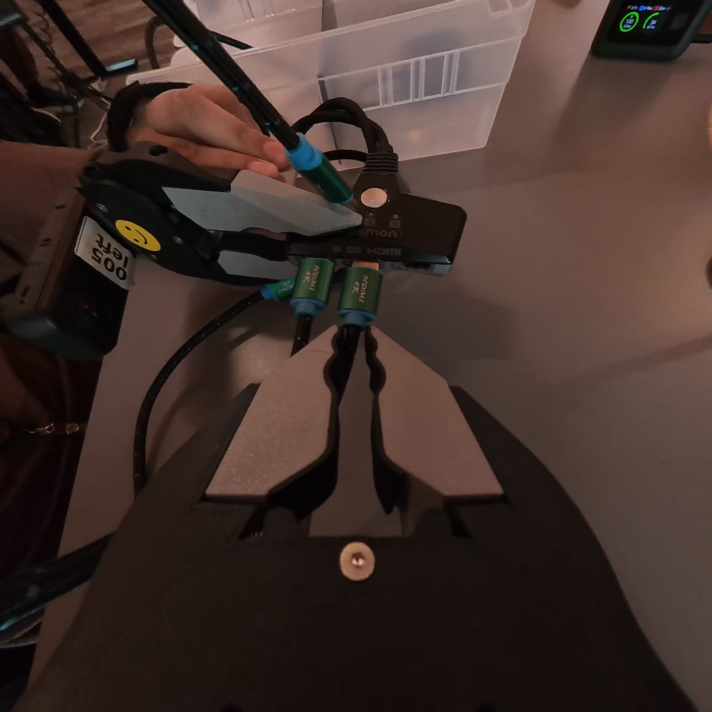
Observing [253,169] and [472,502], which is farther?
[253,169]

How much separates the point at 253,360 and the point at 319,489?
0.173 m

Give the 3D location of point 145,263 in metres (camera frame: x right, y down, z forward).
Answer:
(-0.201, -0.089, 0.285)

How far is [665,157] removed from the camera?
23.7 cm

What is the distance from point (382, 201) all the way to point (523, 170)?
17.5cm

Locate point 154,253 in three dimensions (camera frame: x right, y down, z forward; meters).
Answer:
(-0.138, -0.070, 0.204)

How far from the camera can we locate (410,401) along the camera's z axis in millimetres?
89

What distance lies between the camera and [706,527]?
0.151 m

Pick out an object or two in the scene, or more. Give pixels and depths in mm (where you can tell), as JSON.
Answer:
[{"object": "switch", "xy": [408, 227], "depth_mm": 155}, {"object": "braided cable", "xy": [348, 346]}, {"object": "grey table", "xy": [577, 346], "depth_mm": 194}]

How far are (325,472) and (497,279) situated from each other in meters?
0.206

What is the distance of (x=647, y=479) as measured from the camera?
0.162 metres

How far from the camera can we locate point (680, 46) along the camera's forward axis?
262 millimetres

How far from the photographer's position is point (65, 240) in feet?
0.538

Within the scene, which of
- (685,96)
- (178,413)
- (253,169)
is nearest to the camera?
(253,169)

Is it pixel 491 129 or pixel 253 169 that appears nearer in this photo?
pixel 253 169

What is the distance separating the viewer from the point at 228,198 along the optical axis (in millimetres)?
148

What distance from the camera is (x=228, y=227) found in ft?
0.543

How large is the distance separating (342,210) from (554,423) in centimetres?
17.3
